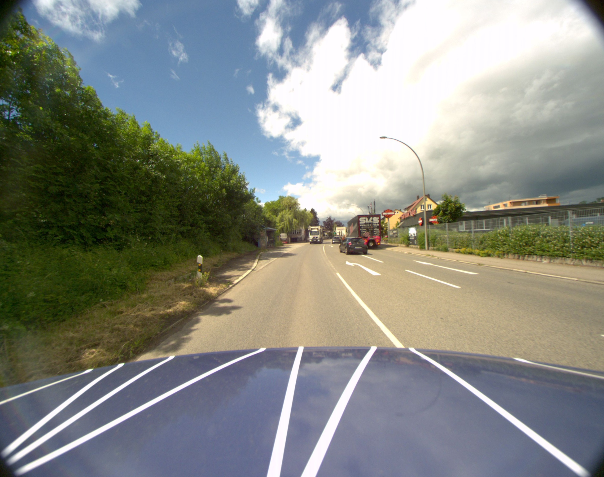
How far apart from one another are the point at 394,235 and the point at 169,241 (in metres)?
25.3

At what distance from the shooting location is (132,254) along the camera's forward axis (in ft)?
24.6

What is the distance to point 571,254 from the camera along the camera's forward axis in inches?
338

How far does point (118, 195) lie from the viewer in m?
7.00

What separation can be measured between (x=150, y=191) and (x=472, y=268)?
1518cm

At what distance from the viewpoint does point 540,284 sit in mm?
6751

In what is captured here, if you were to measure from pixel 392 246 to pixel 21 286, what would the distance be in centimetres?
2750

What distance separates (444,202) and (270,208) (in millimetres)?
50227

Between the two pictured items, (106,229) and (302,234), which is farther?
(302,234)

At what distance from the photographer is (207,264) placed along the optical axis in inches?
461

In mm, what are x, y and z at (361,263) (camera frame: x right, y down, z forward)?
(3434, 1459, 12382)

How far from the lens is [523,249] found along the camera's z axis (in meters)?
10.3

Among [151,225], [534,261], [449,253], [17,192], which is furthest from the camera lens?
[449,253]

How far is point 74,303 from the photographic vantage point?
413cm

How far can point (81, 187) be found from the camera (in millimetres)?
6131

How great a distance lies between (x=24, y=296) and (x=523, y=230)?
1718cm

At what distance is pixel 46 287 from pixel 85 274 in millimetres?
1220

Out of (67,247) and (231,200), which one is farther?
(231,200)

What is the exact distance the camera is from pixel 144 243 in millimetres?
9836

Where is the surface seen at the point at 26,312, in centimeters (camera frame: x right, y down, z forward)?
(-432, 116, 336)

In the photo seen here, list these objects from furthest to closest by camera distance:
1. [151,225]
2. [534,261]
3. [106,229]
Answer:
[534,261] → [151,225] → [106,229]

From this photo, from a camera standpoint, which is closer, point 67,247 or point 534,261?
point 67,247

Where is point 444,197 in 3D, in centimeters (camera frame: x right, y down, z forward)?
(1334, -379, 2022)
